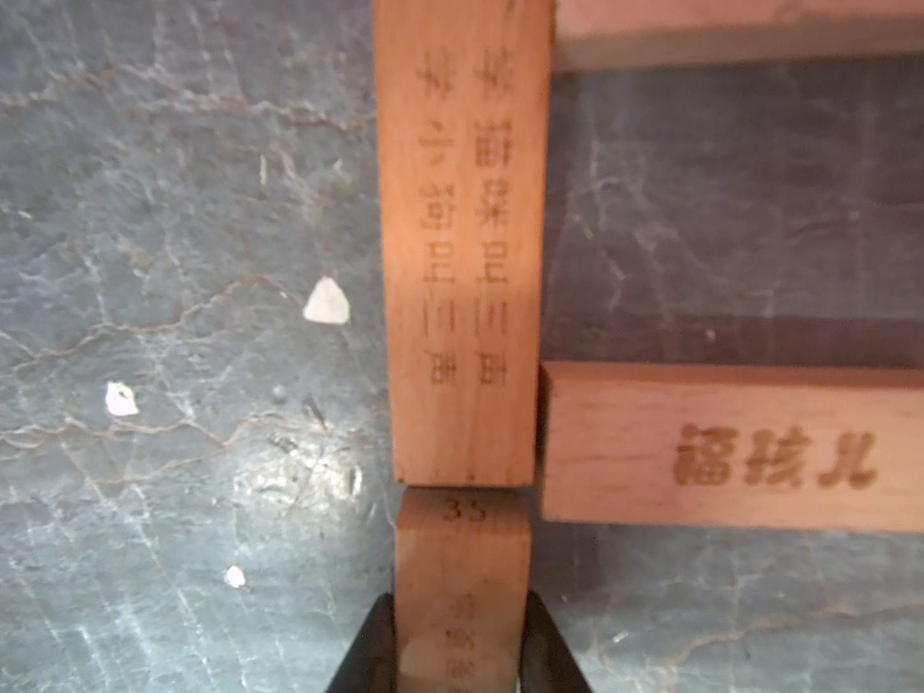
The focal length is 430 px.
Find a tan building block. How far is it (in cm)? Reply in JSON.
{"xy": [460, 546], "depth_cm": 7.8}
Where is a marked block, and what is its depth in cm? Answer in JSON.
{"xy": [769, 453], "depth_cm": 7.3}
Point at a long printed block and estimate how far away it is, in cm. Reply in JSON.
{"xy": [464, 234], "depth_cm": 6.6}
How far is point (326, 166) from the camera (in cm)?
7.8
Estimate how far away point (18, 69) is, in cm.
7.5
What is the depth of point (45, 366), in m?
0.088
